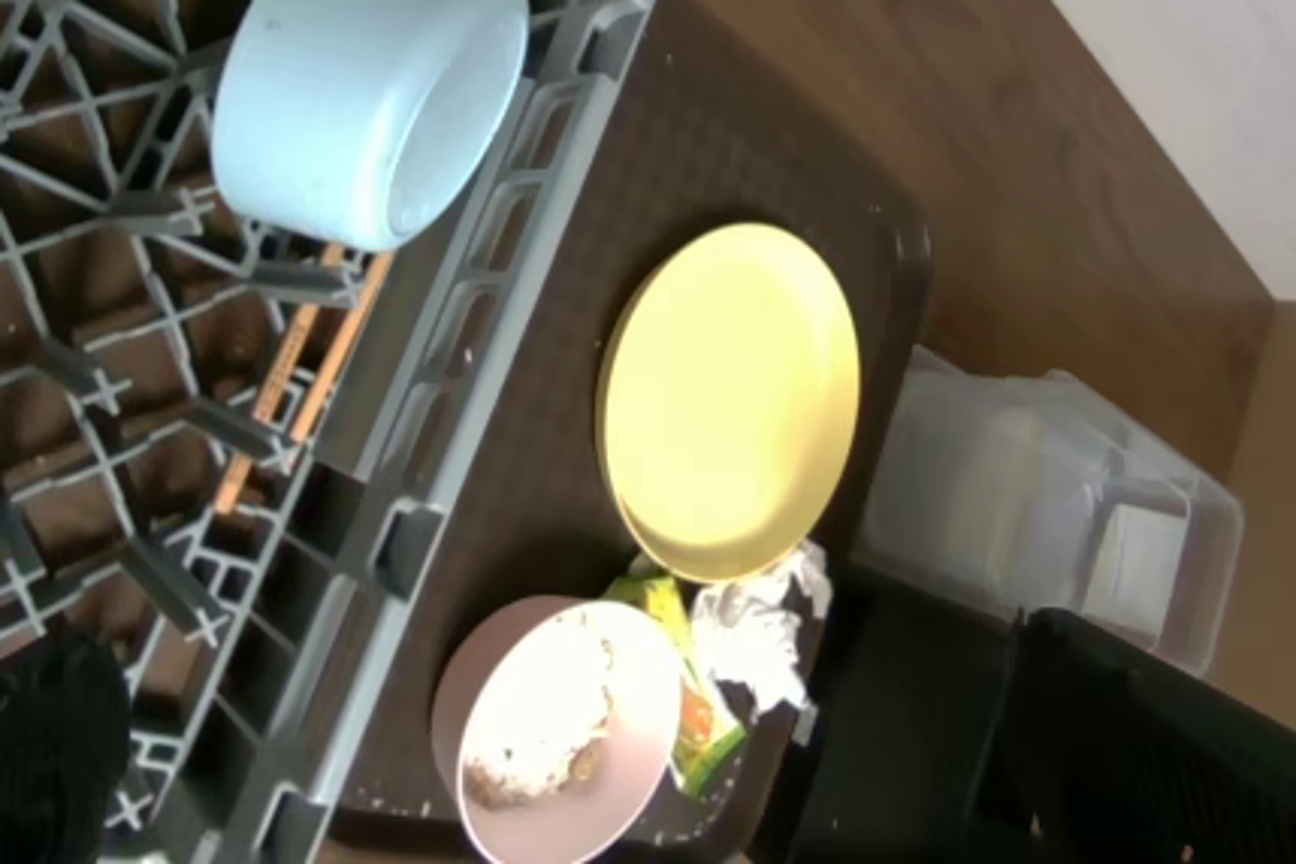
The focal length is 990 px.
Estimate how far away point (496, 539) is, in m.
0.443
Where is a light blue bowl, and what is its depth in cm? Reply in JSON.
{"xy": [370, 80], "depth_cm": 26.3}
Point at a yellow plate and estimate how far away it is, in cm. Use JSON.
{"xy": [732, 379], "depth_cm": 51.9}
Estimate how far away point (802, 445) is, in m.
0.550
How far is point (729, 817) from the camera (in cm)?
54.9
